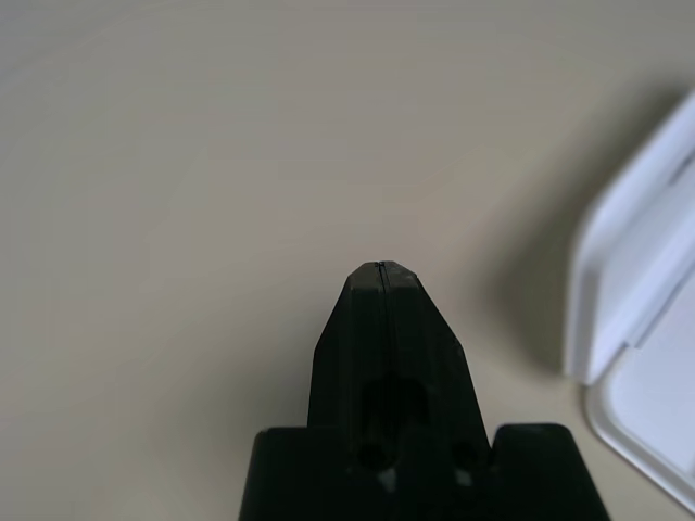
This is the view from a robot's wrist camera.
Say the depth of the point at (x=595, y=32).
Approximately 282 mm.
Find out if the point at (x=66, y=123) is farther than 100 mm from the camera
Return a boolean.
True
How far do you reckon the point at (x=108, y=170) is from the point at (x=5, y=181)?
Approximately 59 mm.
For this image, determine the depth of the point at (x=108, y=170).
Approximately 243 mm.
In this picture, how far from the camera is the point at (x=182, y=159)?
Approximately 245 mm.
